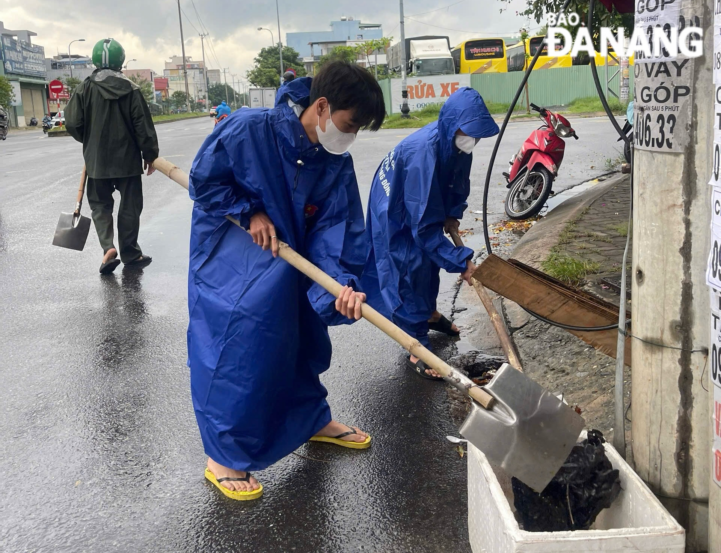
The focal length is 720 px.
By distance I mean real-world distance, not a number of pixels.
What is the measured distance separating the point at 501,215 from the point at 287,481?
625 centimetres

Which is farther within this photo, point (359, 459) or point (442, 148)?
point (442, 148)

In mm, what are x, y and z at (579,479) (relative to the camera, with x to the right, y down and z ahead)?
(716, 662, 2346)

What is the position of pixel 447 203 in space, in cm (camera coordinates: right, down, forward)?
(51, -43, 425)

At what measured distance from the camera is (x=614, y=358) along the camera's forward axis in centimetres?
331

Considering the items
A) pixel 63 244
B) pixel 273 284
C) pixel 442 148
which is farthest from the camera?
pixel 63 244

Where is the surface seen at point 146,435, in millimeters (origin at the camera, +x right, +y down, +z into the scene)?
(-1030, 768, 3463)

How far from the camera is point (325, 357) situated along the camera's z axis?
323 cm

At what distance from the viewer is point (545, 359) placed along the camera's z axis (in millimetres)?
4152

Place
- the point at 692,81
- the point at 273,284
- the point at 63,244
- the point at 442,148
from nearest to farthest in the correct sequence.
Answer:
the point at 692,81 → the point at 273,284 → the point at 442,148 → the point at 63,244

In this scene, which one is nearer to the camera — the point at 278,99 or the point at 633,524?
the point at 633,524

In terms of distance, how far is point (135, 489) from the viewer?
9.80 ft

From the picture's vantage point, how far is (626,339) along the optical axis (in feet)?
9.57

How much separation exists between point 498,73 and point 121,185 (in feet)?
91.9

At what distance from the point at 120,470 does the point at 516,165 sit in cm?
630

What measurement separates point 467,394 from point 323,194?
1.06m

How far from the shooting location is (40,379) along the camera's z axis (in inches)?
164

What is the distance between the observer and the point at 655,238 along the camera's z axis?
7.07 feet

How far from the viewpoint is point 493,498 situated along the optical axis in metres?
2.09

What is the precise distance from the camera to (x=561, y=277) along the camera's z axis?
4.79m

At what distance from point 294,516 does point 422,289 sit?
182 cm

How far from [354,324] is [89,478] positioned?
7.80 feet
